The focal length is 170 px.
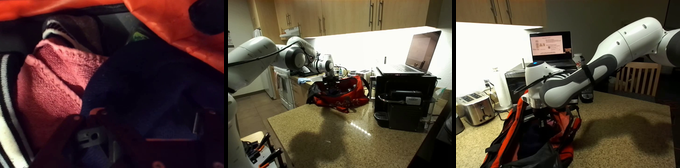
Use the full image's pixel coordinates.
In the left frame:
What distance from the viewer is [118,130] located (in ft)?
0.310

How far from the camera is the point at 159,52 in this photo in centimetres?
15.4

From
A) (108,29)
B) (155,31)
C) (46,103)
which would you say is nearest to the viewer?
(155,31)

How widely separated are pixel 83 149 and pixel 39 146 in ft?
0.421

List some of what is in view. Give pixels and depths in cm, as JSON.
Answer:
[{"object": "dark head sock", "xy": [153, 77], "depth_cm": 15.0}]

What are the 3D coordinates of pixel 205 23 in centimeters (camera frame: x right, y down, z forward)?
(8.1, -5.2, 14.5)

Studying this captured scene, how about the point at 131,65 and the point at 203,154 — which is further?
the point at 131,65

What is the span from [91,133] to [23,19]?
0.172m

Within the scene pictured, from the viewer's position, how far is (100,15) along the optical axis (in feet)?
0.662

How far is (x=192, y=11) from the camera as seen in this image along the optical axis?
5.84 inches

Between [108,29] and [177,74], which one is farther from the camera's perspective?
[108,29]

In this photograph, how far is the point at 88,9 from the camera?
0.194 metres

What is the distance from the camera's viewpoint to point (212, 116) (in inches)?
4.54

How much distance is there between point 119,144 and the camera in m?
0.090

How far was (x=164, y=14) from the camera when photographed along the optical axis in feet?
0.519

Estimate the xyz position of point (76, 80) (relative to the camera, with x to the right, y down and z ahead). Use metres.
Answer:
(-0.038, -0.004, 0.181)
